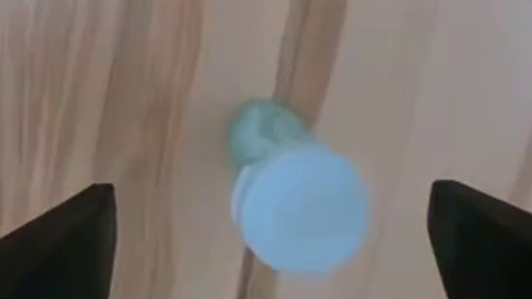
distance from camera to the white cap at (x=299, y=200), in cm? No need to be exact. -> Around 12 cm.
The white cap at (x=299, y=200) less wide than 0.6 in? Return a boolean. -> False
